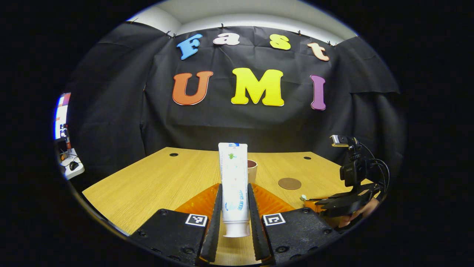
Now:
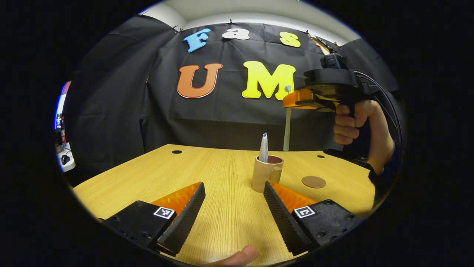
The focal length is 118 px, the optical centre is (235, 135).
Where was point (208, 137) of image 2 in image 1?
[201, 140]
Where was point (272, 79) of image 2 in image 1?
[259, 85]
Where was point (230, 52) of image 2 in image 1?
[221, 59]
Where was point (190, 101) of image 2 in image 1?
[185, 107]
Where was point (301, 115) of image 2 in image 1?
[288, 119]
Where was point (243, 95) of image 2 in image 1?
[232, 101]
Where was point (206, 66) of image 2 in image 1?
[198, 73]
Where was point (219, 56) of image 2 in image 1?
[210, 63]
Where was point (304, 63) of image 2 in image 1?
[293, 67]
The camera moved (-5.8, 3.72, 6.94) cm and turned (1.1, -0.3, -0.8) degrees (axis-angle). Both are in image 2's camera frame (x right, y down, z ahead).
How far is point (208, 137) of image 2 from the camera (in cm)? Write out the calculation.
Match in image 1: (201, 140)
Lens distortion: small
Corrected for the turn = (201, 140) rotated by (-1.1, 0.3, 0.8) degrees = (202, 142)
Disparity in x = 202 - 208 = -6 px, too small to triangulate
Depth by eye ≈ 67.8 cm
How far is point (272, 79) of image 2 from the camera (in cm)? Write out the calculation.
Match in image 1: (259, 85)
Lens distortion: too large to triangulate
Depth by eye ≈ 62.5 cm
